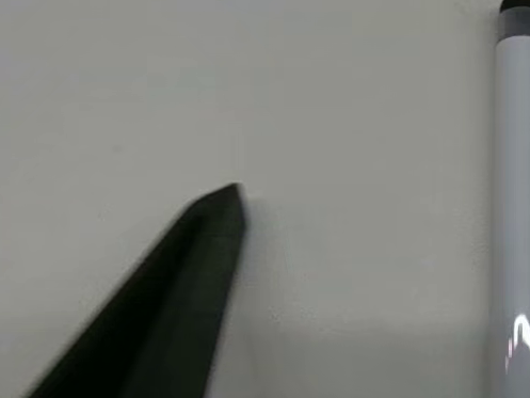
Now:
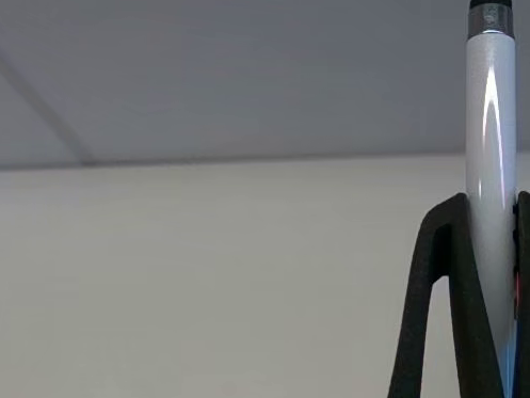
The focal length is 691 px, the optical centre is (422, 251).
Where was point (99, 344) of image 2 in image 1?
out of view
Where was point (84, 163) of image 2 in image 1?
out of view
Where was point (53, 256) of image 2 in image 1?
out of view
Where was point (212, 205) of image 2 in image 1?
out of view
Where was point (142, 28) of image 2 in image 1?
out of view
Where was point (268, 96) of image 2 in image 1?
out of view
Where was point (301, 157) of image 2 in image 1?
out of view
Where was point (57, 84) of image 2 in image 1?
out of view
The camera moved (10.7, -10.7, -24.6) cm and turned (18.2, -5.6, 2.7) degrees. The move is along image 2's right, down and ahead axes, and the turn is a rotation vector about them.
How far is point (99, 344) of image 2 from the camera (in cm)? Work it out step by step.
Match in image 1: out of view, so can't triangulate
Depth by eye ≈ 44.2 cm
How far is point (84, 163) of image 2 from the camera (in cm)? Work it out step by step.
Match in image 1: out of view, so can't triangulate
Depth by eye ≈ 50.7 cm
